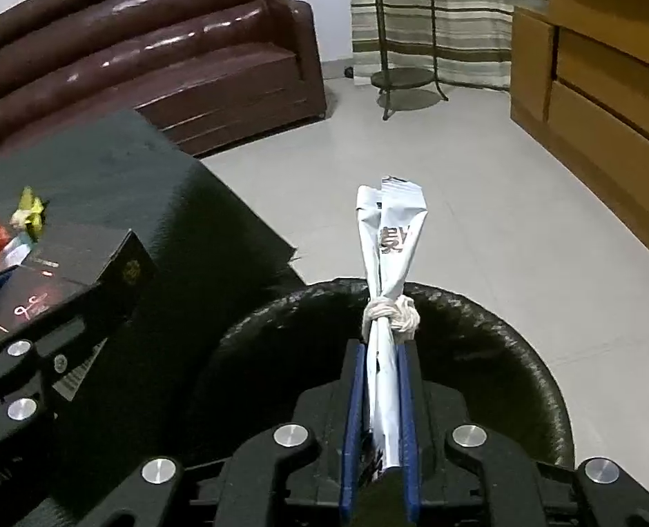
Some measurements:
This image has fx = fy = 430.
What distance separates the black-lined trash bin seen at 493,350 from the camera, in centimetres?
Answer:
25.5 centimetres, roughly.
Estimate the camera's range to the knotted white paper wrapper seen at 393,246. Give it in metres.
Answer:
0.133 metres or so.
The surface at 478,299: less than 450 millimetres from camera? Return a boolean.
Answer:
False
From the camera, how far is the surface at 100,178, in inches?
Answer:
Its depth is about 12.0 inches.
